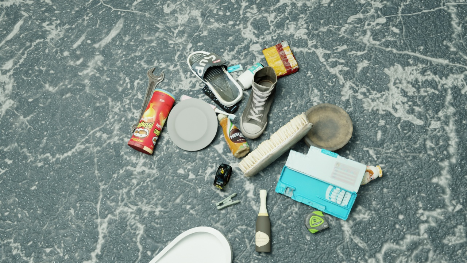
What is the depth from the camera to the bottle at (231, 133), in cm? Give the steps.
Edges: (220, 113), (243, 156)
True size across the view ≈ 16.3 cm
Apparent size = sqrt((243 - 220)^2 + (156 - 113)^2) = 49 px
Focal length ≈ 330 px
Depth = focal length * true size / apparent size = 330 * 16.3 / 49 = 109.8 cm
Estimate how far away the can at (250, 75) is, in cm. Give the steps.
Edges: (239, 84), (263, 66)
True size across the view ≈ 10.6 cm
Apparent size = sqrt((263 - 239)^2 + (84 - 66)^2) = 30 px
Depth = focal length * true size / apparent size = 330 * 10.6 / 30 = 116.6 cm
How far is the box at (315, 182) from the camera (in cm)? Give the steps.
Edges: (283, 166), (356, 196)
True size across the view ≈ 23.9 cm
Apparent size = sqrt((356 - 283)^2 + (196 - 166)^2) = 79 px
Depth = focal length * true size / apparent size = 330 * 23.9 / 79 = 99.8 cm
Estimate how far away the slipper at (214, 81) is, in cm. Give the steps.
Edges: (194, 51), (239, 101)
True size across the view ≈ 23.5 cm
Apparent size = sqrt((239 - 194)^2 + (101 - 51)^2) = 67 px
Depth = focal length * true size / apparent size = 330 * 23.5 / 67 = 115.7 cm
